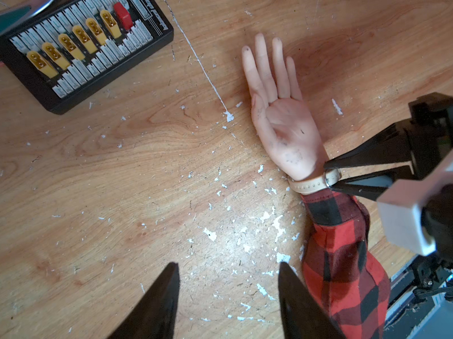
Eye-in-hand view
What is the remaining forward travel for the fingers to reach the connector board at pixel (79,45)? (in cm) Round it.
~14 cm.
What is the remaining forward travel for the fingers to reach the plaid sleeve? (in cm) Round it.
~8 cm.
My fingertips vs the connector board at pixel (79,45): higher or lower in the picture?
Lower.
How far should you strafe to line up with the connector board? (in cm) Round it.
14 cm to the left.
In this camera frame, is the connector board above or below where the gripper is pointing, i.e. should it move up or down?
Up.
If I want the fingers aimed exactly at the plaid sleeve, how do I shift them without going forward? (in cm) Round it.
14 cm to the right, 13 cm down.
